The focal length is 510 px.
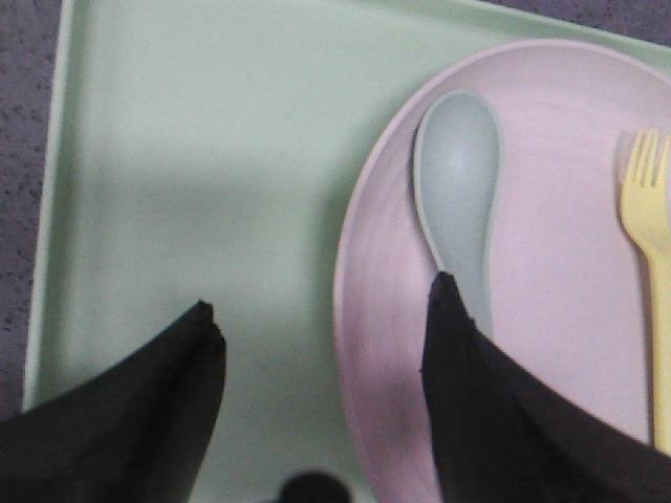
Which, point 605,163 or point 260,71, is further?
point 605,163

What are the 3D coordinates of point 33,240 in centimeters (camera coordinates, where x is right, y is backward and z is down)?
(-9.0, -15.4, 0.4)

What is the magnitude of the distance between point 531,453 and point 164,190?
13.4cm

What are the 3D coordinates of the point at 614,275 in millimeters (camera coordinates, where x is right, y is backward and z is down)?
(122, -226, 20)

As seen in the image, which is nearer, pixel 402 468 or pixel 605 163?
pixel 402 468

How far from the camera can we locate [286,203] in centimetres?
18.1

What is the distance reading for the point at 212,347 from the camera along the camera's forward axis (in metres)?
0.109

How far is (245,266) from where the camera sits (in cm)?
17.1

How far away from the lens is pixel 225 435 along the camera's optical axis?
0.519ft

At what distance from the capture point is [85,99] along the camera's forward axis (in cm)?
16.0

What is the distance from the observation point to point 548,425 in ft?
0.241

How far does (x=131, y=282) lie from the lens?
0.523 feet

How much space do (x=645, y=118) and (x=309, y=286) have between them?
173 mm

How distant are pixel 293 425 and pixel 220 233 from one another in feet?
0.219

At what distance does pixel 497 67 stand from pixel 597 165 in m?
0.076

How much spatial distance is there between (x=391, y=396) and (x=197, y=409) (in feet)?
0.260

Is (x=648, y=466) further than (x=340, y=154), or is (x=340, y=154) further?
(x=340, y=154)

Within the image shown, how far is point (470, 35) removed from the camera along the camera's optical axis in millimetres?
226

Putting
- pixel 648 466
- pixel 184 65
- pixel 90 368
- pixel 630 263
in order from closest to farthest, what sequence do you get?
pixel 648 466 → pixel 90 368 → pixel 184 65 → pixel 630 263

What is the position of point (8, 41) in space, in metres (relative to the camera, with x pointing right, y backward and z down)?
(-0.103, -0.163, -0.059)

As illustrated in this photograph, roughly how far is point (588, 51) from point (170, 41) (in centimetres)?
16.2

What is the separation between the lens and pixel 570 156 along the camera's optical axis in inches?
9.16

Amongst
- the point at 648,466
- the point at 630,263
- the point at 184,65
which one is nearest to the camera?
the point at 648,466
